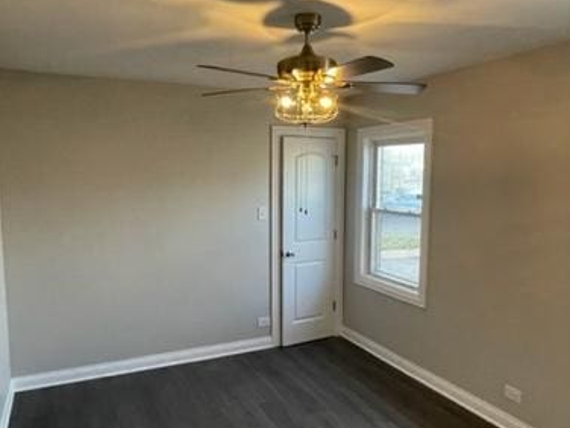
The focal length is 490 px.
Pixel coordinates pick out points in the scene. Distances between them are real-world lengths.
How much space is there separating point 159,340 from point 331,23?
3.00m

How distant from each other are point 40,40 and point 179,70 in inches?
39.6

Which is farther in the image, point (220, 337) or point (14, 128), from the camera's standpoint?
point (220, 337)

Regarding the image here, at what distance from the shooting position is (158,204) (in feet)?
13.6

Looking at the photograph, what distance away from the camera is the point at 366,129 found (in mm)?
4529

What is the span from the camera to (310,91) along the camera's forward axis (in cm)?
233

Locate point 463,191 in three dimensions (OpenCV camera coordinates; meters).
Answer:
(1.28, -0.15, 3.54)

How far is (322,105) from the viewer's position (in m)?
2.38

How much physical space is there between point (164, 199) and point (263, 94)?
128 cm

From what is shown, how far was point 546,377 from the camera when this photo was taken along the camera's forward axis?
2946 mm

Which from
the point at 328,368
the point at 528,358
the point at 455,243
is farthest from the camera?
the point at 328,368

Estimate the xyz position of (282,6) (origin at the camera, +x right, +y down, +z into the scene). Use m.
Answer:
(-0.01, -0.93, 2.26)

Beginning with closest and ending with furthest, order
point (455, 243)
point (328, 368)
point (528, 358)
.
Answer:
point (528, 358) → point (455, 243) → point (328, 368)

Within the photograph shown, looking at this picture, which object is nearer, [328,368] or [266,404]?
[266,404]

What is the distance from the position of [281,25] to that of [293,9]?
0.75ft

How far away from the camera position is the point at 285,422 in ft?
10.9

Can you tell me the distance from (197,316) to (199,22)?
2.69 m

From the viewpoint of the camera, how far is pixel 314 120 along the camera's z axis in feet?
8.17

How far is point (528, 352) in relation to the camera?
121 inches

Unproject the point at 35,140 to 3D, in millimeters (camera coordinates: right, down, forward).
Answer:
(-1851, -542, 3701)

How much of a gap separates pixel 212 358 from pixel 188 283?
73cm

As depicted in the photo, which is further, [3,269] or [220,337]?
[220,337]

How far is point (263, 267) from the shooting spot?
15.2ft
